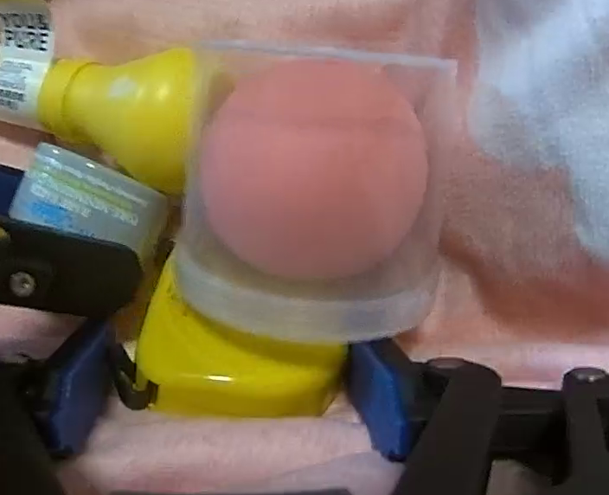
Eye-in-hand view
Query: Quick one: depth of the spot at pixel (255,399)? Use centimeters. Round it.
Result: 12 centimeters.
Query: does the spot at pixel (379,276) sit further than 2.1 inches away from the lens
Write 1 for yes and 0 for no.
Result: 1
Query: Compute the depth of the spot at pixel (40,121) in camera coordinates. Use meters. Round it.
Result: 0.17 meters.
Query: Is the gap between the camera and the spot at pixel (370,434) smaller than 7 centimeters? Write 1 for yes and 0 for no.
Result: 0
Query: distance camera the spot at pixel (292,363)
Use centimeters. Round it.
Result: 12 centimeters.
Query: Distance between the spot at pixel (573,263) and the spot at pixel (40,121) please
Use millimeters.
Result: 145 millimeters.
